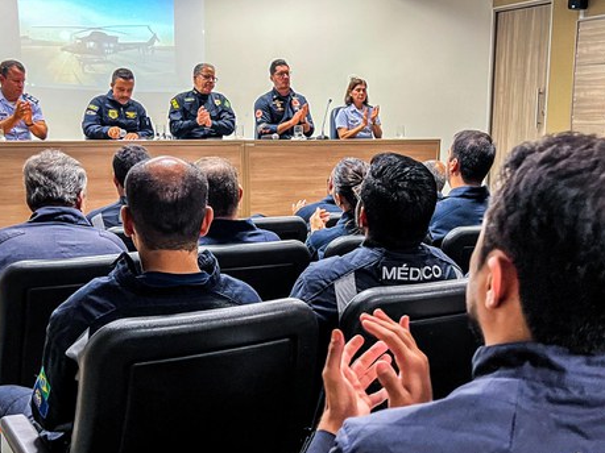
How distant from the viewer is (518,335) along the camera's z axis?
2.38 ft

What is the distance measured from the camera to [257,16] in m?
7.74

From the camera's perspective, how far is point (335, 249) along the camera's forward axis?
2.25 metres

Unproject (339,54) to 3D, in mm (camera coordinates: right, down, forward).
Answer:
(426, -1987, 8138)

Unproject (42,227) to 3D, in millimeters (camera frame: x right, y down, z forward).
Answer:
(-844, 3, 2269)

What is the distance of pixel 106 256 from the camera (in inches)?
79.3

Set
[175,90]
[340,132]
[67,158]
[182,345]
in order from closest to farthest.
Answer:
[182,345], [67,158], [340,132], [175,90]

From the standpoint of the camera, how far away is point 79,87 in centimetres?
689

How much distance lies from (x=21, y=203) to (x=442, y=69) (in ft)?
18.1

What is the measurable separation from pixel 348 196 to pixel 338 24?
5664 mm

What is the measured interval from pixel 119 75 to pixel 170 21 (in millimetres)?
2141

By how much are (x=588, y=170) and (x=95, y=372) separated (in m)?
0.88

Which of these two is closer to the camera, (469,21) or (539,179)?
(539,179)

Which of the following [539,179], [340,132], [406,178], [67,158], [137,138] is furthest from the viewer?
[340,132]

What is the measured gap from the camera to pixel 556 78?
772 cm

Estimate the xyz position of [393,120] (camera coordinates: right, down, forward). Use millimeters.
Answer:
(1092, -1272, 8422)

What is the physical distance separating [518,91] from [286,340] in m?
7.59

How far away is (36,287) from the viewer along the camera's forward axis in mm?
1842

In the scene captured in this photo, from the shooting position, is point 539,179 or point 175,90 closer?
point 539,179

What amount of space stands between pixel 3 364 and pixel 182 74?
19.2 ft

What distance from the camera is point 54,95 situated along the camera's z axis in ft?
22.2

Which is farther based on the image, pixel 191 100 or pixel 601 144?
pixel 191 100

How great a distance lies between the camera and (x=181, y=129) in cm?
565
